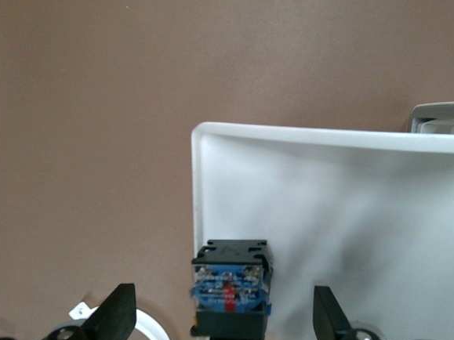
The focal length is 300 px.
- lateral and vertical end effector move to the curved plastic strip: Left by 13.0 cm / down by 17.3 cm.
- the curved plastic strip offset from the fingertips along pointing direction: 25.0 cm.
